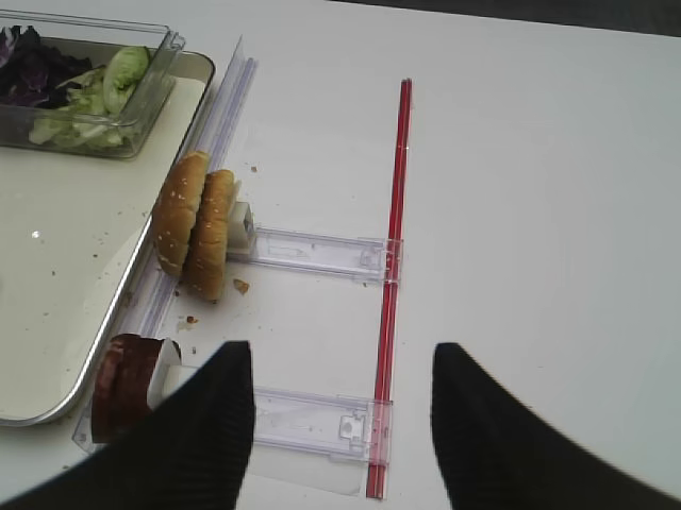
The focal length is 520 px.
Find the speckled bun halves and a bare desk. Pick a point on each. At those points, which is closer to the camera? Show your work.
Speckled bun halves: pixel (201, 224), depth ≈ 32.5 cm
Bare desk: pixel (532, 213), depth ≈ 43.9 cm
Compare the depths: 32.5 < 43.9
Closer: speckled bun halves
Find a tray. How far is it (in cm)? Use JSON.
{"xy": [64, 403], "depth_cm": 31.3}
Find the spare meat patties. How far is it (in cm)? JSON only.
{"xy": [122, 385], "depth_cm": 28.2}
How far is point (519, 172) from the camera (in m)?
0.47
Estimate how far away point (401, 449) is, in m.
0.32
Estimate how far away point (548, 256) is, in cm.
41.3
